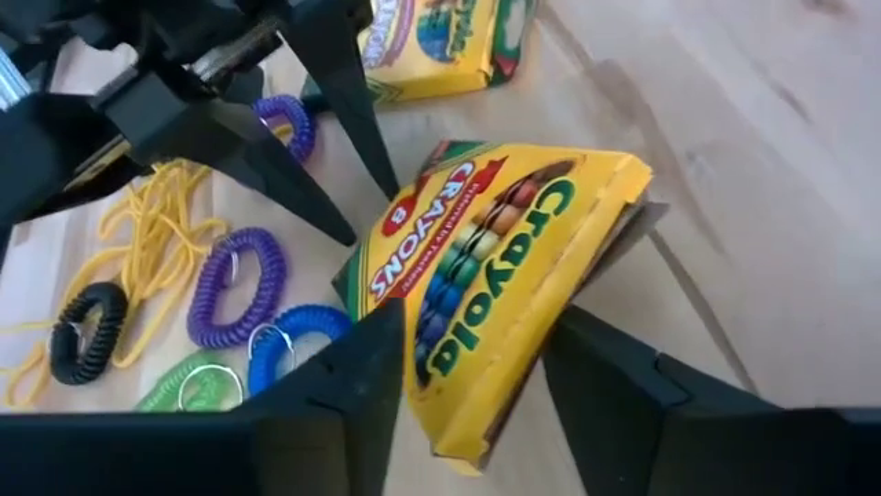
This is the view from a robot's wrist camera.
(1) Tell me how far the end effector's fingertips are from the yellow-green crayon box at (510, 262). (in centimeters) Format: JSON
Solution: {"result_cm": 1.9}
